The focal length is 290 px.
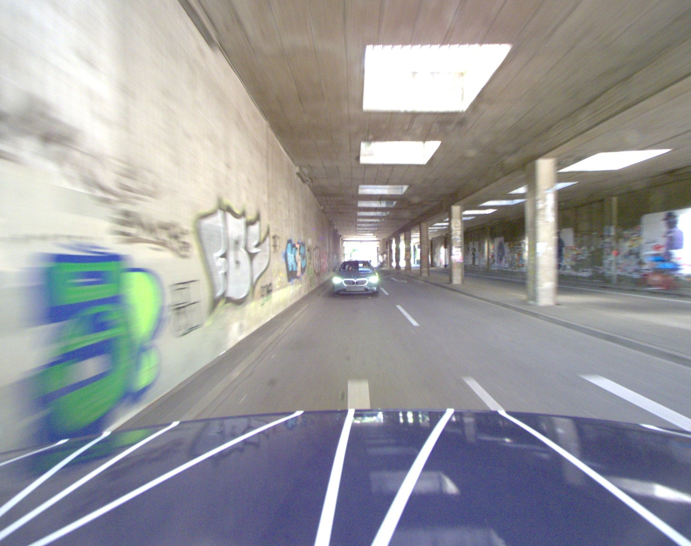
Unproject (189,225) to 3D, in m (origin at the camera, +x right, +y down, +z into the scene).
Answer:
(-2.02, -0.62, 3.83)

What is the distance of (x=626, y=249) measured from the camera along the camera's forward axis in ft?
46.2

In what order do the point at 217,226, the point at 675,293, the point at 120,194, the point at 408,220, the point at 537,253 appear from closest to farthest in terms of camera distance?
the point at 120,194
the point at 217,226
the point at 537,253
the point at 675,293
the point at 408,220

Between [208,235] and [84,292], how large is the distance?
2.06m

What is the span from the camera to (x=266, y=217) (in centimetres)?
711

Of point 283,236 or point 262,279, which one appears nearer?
point 262,279

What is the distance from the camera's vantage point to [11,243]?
1.86 meters

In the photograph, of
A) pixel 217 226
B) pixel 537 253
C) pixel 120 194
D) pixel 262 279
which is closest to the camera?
pixel 120 194

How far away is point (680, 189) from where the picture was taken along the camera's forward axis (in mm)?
11584

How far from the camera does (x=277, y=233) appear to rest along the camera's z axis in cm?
812

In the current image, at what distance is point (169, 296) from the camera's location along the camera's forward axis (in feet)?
11.2

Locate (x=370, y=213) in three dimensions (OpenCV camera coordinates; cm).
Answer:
(176, -421, 2052)

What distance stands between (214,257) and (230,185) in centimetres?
139

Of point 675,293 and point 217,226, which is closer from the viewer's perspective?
point 217,226

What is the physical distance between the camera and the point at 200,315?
4059 millimetres

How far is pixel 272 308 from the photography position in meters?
7.51

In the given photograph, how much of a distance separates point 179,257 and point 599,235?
20192 millimetres

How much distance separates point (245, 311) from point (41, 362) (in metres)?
3.65

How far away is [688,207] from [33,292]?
732 inches

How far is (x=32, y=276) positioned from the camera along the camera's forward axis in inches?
78.5

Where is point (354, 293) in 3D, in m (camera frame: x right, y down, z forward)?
(0.34, 0.79, 11.29)

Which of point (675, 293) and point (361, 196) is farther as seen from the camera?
point (361, 196)

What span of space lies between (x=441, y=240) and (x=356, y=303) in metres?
37.4
